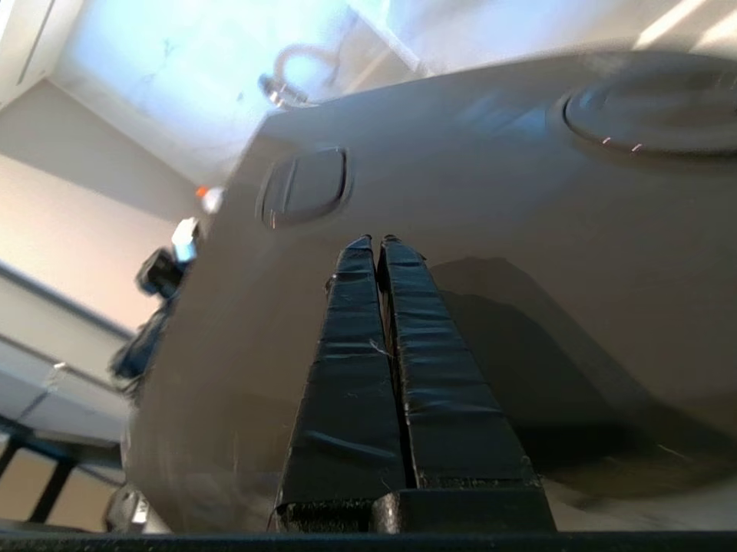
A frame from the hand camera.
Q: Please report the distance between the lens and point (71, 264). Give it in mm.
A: 1045 mm
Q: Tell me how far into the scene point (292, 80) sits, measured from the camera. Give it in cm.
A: 120.6 cm
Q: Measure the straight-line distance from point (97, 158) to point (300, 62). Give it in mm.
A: 564 mm
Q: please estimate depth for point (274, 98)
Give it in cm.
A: 119.4 cm
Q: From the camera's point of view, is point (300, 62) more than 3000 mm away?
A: No
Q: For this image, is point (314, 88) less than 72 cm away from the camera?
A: No
